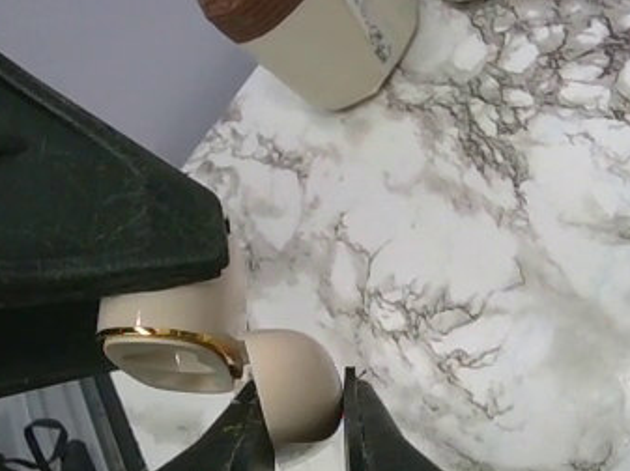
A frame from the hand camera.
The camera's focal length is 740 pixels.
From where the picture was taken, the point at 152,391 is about 543 mm away.
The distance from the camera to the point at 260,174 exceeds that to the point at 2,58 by 468 mm.
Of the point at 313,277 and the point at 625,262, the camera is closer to the point at 625,262.
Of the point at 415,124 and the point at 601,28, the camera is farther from the point at 415,124.
